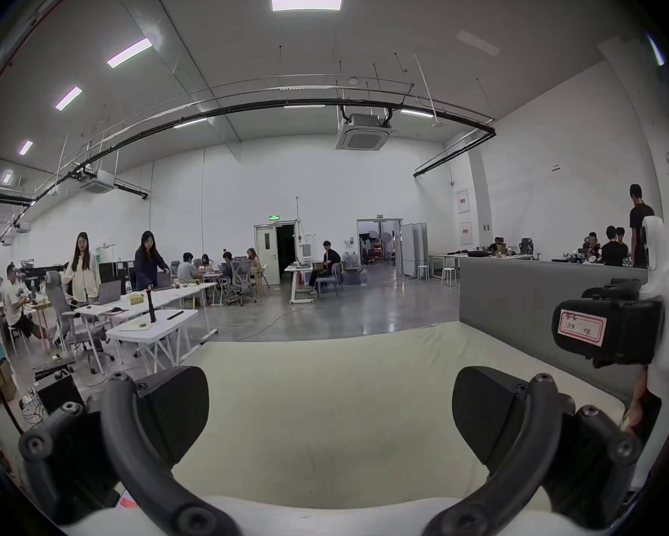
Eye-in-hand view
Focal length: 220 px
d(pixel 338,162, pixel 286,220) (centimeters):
277.4
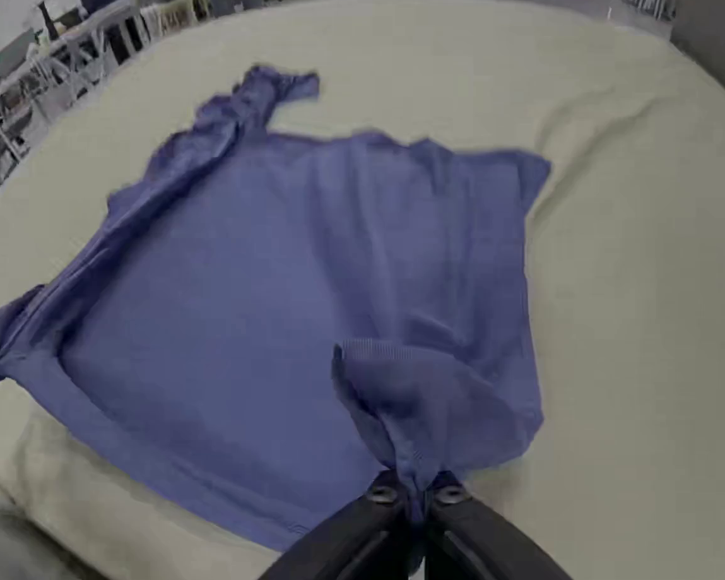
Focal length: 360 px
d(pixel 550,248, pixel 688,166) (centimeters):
31.0
